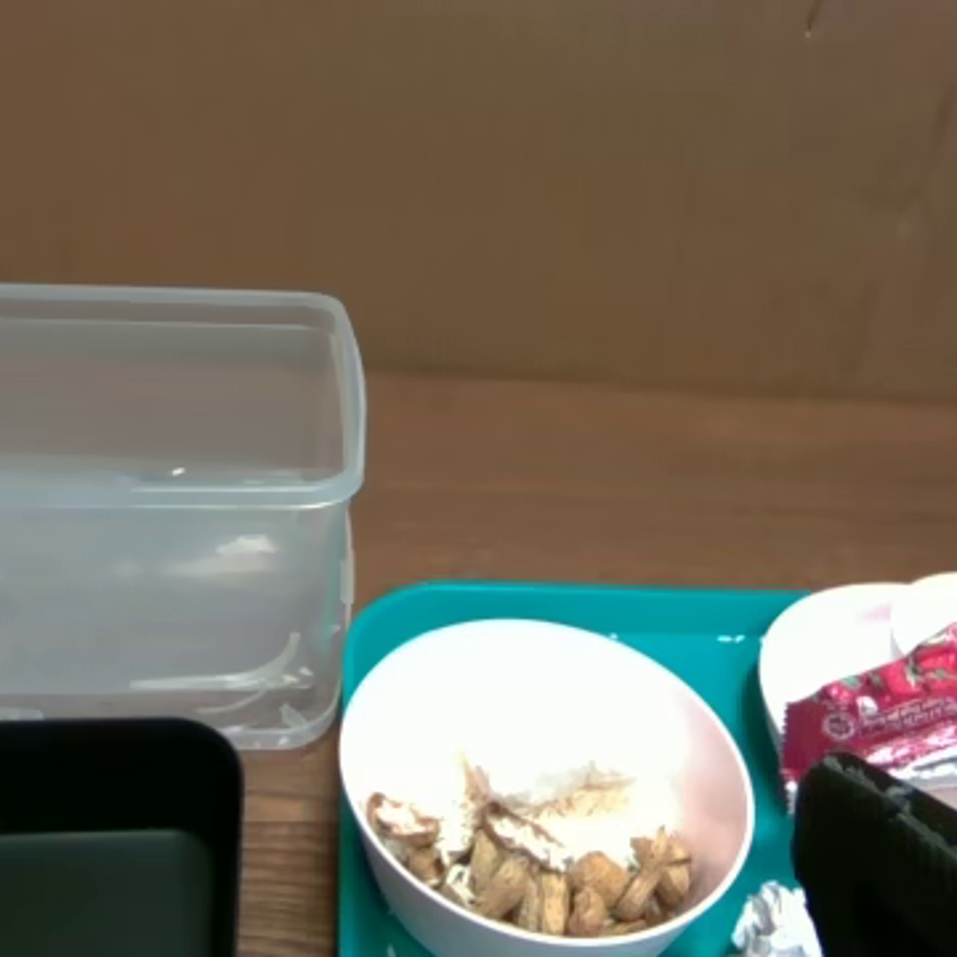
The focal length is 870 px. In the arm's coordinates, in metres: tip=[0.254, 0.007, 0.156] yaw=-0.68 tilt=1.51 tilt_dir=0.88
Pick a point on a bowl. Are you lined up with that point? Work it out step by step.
Bowl: pixel (482, 676)
Where the gripper would land, going straight down: below the picture
Offset right in the picture ≈ 0.043 m
Offset up in the picture ≈ 0.165 m
Picture right, in the arm's axes = (cos(yaw), sin(yaw)) = (cos(-0.68), sin(-0.68)) = (0.778, -0.629)
Picture up, in the arm's axes = (-sin(yaw), cos(yaw)) = (0.629, 0.778)
Move = offset right * picture right + offset up * picture up = 0.043 * (0.778, -0.629) + 0.165 * (0.629, 0.778) = (0.137, 0.101) m
Goal = tip + move = (0.254, 0.007) + (0.137, 0.101) = (0.391, 0.108) m
Length of the move = sqrt(0.137^2 + 0.101^2) = 0.170 m
Lined up (within 0.02 m)? 0.170 >= 0.02, so no
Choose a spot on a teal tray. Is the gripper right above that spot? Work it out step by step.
Teal tray: pixel (695, 626)
Where the gripper would land, going straight down: below the picture
Offset right in the picture ≈ 0.148 m
Offset up in the picture ≈ 0.233 m
Picture right, in the arm's axes = (cos(yaw), sin(yaw)) = (cos(-0.68), sin(-0.68)) = (0.778, -0.629)
Picture up, in the arm's axes = (-sin(yaw), cos(yaw)) = (0.629, 0.778)
Move = offset right * picture right + offset up * picture up = 0.148 * (0.778, -0.629) + 0.233 * (0.629, 0.778) = (0.262, 0.088) m
Goal = tip + move = (0.254, 0.007) + (0.262, 0.088) = (0.516, 0.095) m
Length of the move = sqrt(0.262^2 + 0.088^2) = 0.276 m
Lined up (within 0.02 m)? 0.276 >= 0.02, so no
